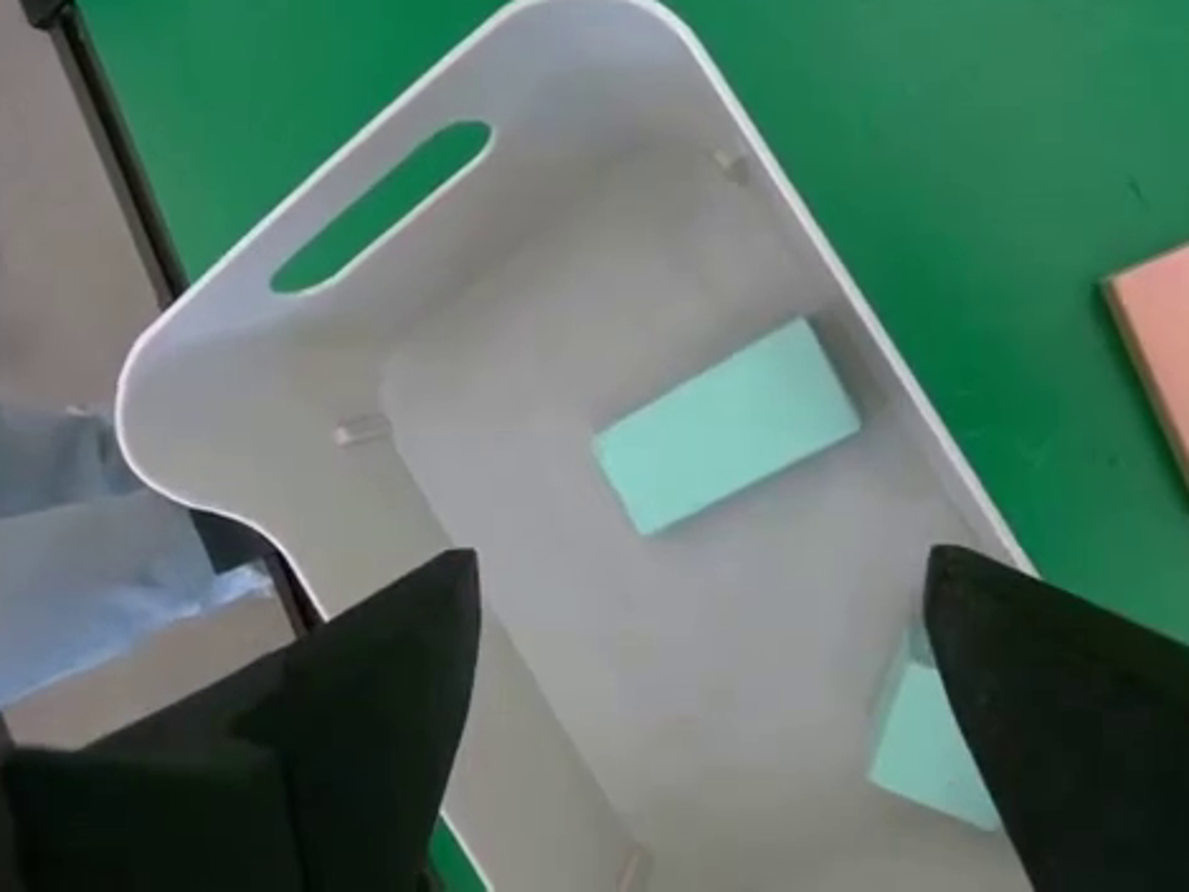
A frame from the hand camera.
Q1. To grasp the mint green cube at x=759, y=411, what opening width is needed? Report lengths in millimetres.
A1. 28

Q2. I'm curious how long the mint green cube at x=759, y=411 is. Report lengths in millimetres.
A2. 59

